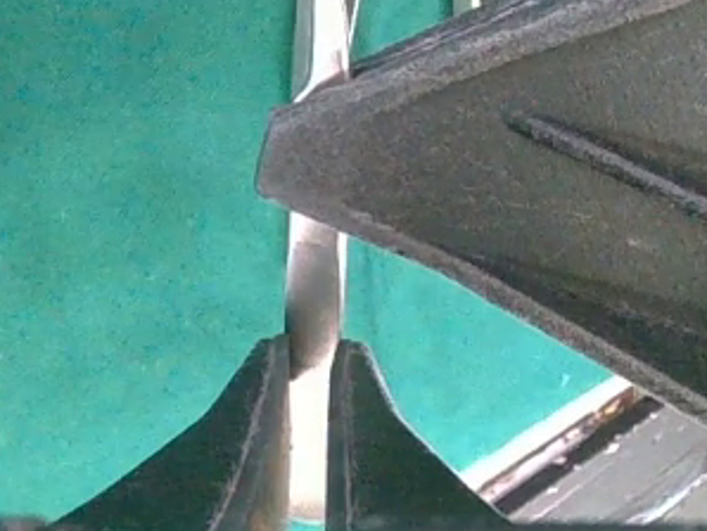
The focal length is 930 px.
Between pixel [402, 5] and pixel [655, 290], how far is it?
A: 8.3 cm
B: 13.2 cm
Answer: B
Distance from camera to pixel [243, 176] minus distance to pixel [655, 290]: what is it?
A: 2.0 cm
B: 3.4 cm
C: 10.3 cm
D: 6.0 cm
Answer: C
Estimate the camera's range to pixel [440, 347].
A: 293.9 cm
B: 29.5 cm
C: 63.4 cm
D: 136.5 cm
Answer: B
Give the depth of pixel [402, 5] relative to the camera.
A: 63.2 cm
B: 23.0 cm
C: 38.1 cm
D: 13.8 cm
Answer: B
